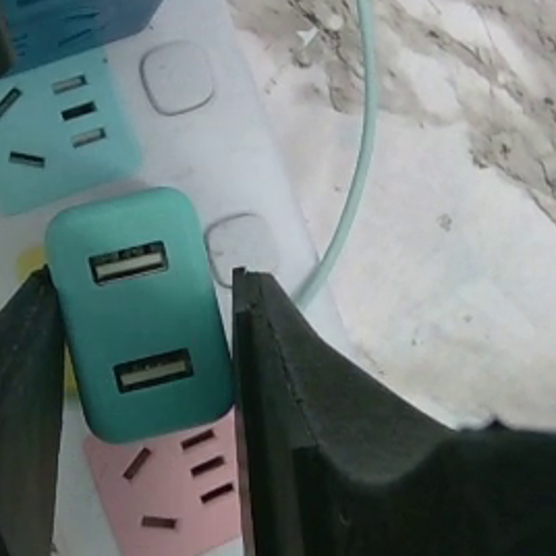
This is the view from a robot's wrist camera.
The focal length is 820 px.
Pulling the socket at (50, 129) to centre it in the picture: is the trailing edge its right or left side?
left

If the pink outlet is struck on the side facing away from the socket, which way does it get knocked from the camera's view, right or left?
left

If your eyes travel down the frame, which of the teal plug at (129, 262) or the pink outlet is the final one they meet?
the pink outlet

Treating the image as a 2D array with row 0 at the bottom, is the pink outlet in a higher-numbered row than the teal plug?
no

